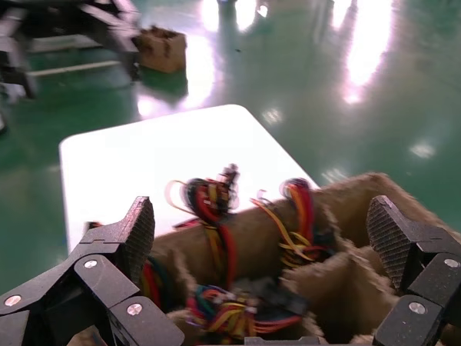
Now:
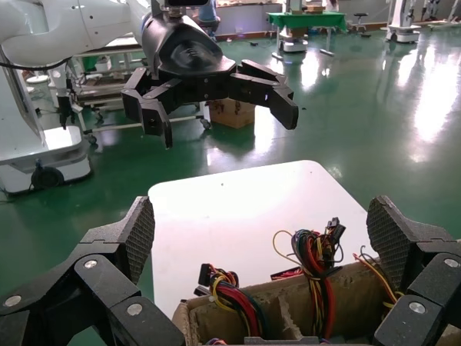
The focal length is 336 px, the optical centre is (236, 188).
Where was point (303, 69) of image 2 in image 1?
[238, 7]
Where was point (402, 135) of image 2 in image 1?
[335, 77]
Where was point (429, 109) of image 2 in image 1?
[360, 50]
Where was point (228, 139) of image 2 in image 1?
[159, 85]
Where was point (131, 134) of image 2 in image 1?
[49, 82]
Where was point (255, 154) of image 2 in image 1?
[188, 100]
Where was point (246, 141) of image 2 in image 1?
[178, 87]
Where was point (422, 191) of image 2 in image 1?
[350, 132]
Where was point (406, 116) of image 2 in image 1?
[339, 58]
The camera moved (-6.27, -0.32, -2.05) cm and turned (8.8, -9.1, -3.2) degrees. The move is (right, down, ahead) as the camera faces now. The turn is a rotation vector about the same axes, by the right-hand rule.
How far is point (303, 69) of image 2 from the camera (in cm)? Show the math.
Match in image 1: (238, 7)
Lens distortion: small
Without the rotation = (238, 7) rotated by (-8.8, 9.1, 3.2) degrees = (298, 69)
Shift in x = 298 - 303 = -5 px, too small to triangulate
Estimated depth ≈ 399.5 cm
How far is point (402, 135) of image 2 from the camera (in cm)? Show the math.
Match in image 1: (335, 77)
Lens distortion: small
Without the rotation = (335, 77) rotated by (-8.8, 9.1, 3.2) degrees = (396, 134)
Shift in x = 396 - 402 = -6 px, too small to triangulate
Estimated depth ≈ 246.7 cm
